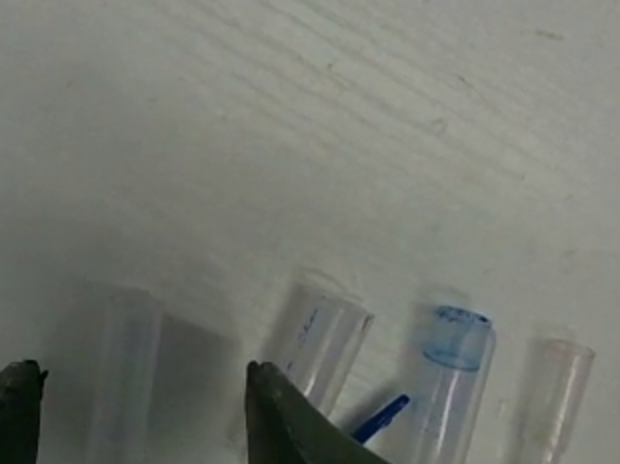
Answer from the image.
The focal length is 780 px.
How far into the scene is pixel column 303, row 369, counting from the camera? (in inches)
6.5
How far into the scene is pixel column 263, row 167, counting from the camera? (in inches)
6.1
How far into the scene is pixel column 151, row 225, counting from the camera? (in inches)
6.0
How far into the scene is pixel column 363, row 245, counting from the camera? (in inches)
6.4
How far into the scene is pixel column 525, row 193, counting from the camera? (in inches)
6.7
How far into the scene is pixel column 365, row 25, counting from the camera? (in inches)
6.1
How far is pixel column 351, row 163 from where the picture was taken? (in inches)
6.3
